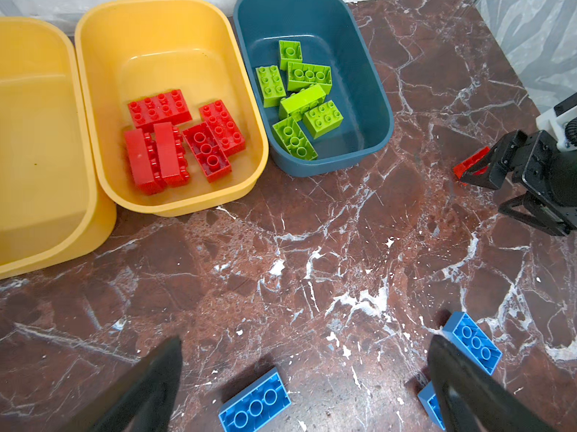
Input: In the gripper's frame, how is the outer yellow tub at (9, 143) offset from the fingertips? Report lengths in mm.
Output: left by 329mm, up by 25mm and forward by 224mm
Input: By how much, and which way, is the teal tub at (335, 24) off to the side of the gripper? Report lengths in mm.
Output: right by 51mm
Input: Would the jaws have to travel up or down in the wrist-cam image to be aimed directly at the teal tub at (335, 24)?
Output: up
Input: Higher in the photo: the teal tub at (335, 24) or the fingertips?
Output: the teal tub at (335, 24)
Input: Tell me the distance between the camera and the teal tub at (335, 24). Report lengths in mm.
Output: 371mm
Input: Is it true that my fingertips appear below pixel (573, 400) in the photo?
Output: no
